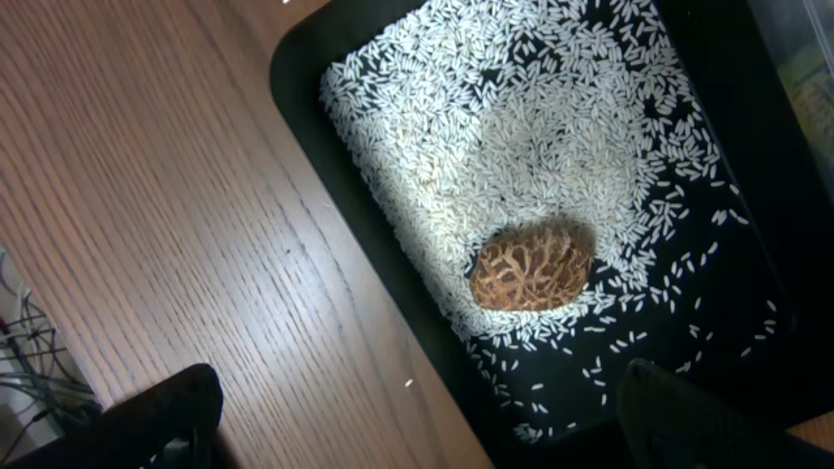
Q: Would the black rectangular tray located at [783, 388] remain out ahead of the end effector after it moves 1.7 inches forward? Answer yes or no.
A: Yes
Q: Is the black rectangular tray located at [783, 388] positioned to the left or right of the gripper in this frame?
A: right
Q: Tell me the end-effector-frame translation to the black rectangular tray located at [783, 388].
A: Right 7.6 inches, then down 3.9 inches, then forward 3.7 inches
